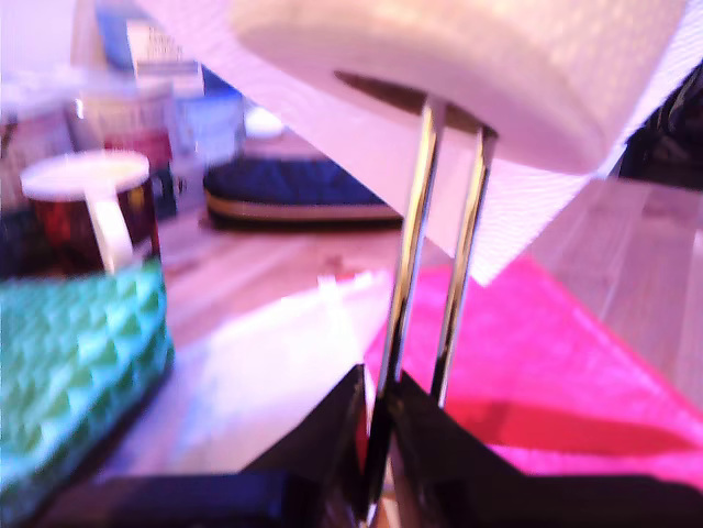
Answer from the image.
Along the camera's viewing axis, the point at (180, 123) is 46.1 centimeters out.
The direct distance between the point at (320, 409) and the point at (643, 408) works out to 21.8 centimeters.
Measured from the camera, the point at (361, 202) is 43.2 centimeters away.
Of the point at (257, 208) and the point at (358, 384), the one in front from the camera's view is the point at (358, 384).
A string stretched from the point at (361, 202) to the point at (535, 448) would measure 25.7 centimeters.
